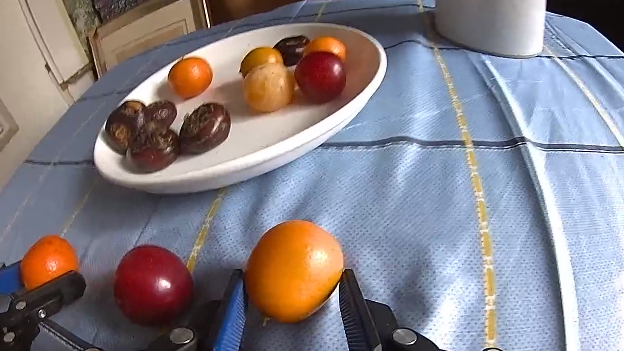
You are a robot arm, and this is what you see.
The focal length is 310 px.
is the orange fruit located at [293, 269] thinner than 6cm across
Yes or no? -> yes
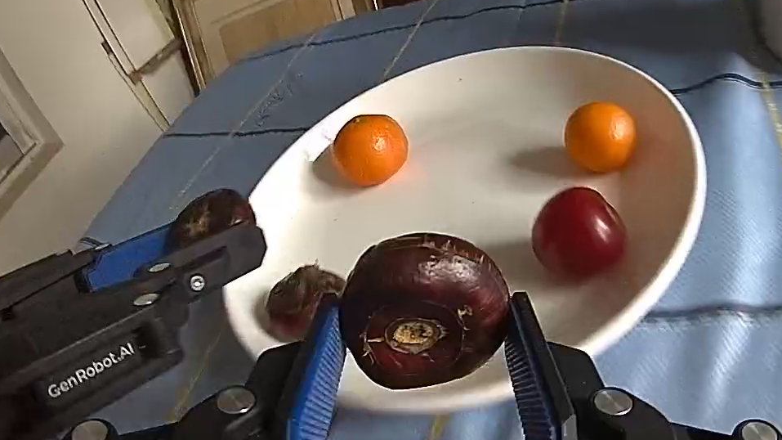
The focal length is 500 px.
is the dark red fruit located at [579, 236] thinner than 8cm across
Yes or no? -> yes
